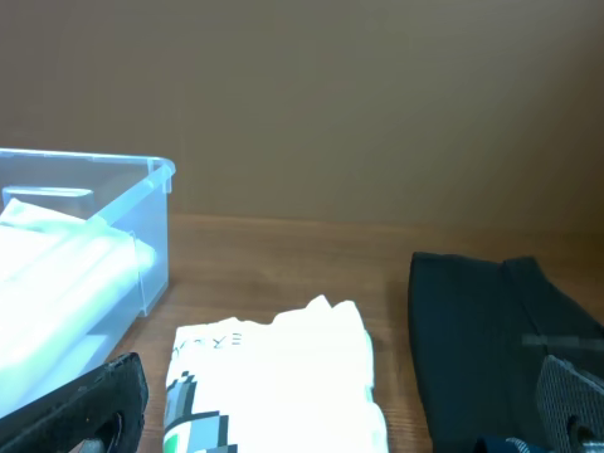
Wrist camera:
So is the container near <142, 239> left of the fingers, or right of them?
Confirmed: left.

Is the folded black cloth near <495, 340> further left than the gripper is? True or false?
false

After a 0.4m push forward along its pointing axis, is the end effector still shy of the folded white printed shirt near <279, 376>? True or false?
false

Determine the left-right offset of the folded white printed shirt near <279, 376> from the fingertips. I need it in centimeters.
That's 5.4cm left.

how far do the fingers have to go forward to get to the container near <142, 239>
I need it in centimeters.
25.4cm ahead.

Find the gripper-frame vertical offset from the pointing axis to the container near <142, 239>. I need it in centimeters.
The gripper should go 9.3cm down.

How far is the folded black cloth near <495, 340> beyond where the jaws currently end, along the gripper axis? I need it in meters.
That'd be 0.199m.

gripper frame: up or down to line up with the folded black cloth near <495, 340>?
Go down.

